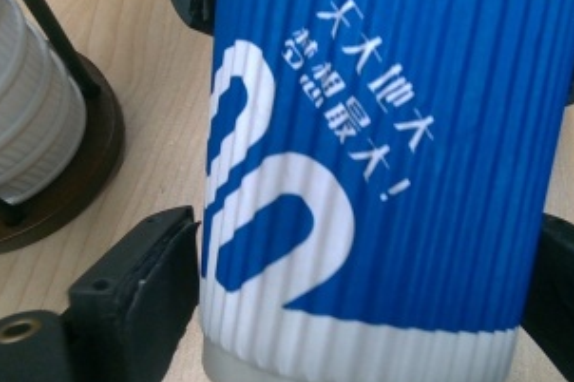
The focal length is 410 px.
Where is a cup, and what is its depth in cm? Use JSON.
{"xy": [379, 170], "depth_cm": 5.5}
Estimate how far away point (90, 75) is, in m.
0.185
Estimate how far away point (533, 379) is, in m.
0.156
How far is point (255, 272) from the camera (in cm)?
6.0
